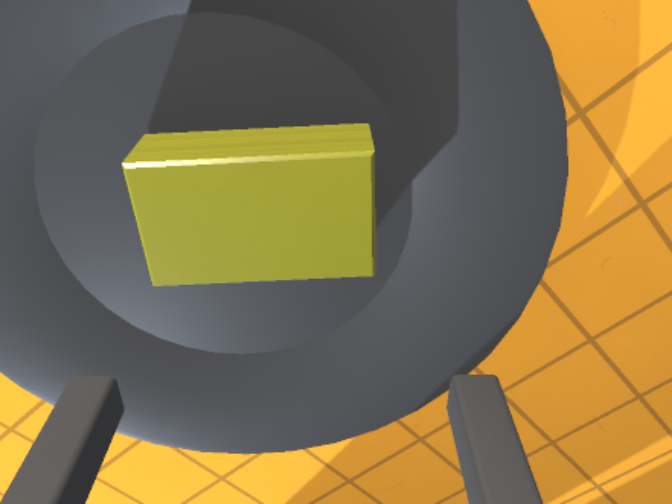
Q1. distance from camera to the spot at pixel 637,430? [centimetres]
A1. 25 cm.

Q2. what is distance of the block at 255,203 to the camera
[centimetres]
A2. 16 cm.

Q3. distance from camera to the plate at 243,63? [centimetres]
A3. 16 cm.

